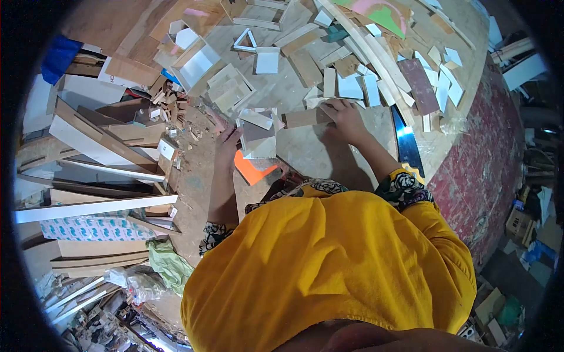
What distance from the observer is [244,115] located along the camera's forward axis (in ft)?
1.44

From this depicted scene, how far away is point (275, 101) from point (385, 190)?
1.251 ft

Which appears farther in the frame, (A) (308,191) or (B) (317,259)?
(A) (308,191)

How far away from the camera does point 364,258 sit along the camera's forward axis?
0.17m

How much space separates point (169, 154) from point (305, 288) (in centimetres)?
144.5

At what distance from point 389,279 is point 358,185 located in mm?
410

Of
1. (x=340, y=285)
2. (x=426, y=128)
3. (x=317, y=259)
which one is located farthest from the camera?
(x=426, y=128)

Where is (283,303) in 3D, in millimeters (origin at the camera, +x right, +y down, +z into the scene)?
(-9, 129, 161)

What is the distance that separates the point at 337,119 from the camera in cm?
42.0

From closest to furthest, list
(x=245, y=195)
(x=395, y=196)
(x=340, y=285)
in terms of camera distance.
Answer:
(x=340, y=285) → (x=395, y=196) → (x=245, y=195)

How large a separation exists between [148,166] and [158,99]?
61.7 centimetres

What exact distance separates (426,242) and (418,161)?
43.7 centimetres

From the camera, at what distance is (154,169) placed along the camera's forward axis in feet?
4.10

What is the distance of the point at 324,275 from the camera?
177 mm

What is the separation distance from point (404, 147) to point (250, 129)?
0.48m

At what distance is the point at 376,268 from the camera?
164 mm

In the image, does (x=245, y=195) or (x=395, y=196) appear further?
(x=245, y=195)

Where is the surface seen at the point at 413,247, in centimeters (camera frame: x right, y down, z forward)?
(16.1, 8.7, 18.9)

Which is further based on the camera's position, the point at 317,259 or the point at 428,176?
the point at 428,176

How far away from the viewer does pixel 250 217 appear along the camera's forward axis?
11.79 inches

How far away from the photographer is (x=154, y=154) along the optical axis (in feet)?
3.91

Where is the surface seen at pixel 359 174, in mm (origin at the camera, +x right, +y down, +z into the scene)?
(209, -25, 535)

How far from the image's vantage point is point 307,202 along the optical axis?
30.0 cm
